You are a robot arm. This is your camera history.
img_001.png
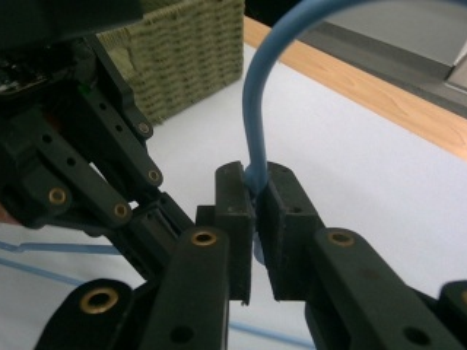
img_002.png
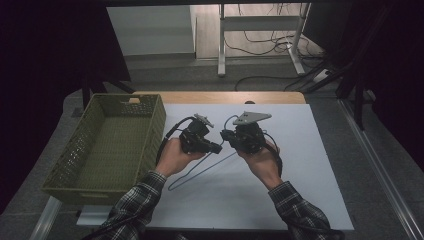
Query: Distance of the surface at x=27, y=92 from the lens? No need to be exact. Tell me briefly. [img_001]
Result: 95 mm or so.
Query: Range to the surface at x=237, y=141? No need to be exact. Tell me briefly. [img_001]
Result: About 354 mm from the camera.
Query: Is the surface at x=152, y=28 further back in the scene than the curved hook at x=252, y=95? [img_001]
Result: yes
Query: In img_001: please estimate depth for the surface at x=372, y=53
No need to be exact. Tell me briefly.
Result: Roughly 1623 mm from the viewpoint.
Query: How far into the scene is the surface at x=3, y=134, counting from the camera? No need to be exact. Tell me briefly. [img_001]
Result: About 86 mm.
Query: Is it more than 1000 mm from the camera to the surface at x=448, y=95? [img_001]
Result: yes
